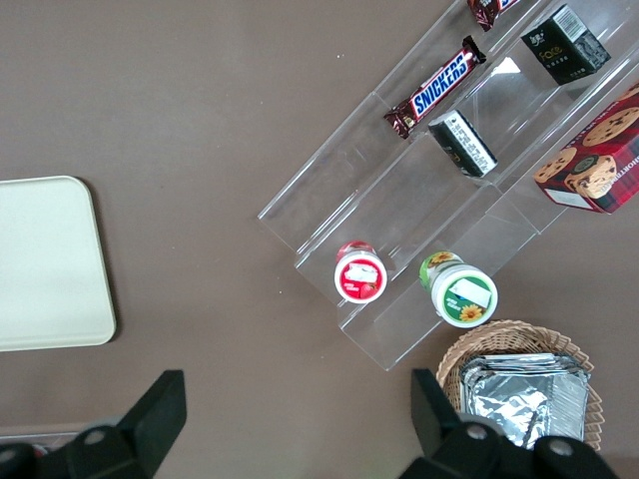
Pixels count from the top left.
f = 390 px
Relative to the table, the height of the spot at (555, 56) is 11.6 cm.
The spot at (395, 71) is 0.0 cm above the table.
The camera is 56.0 cm above the table.
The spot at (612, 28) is 2.5 cm above the table.
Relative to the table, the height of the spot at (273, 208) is 0.0 cm.
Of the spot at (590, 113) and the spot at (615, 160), the spot at (615, 160) is higher.
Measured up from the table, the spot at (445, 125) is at 14.0 cm.
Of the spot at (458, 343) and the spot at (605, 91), the spot at (605, 91) is higher.
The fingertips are 41.8 cm off the table.
